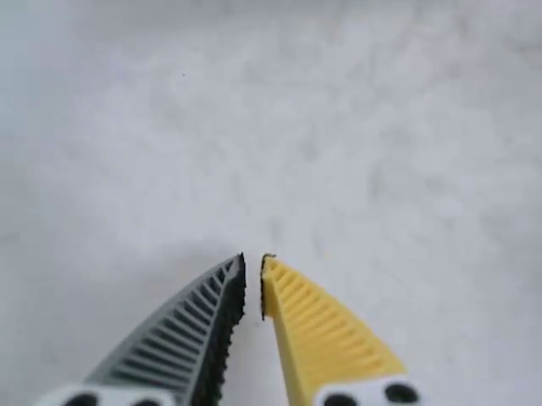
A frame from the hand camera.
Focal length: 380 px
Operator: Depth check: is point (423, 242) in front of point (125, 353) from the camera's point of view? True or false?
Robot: false
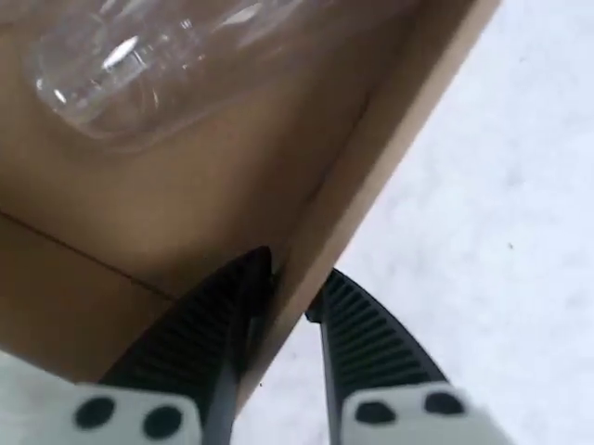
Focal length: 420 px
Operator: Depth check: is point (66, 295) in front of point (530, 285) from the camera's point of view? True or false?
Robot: true
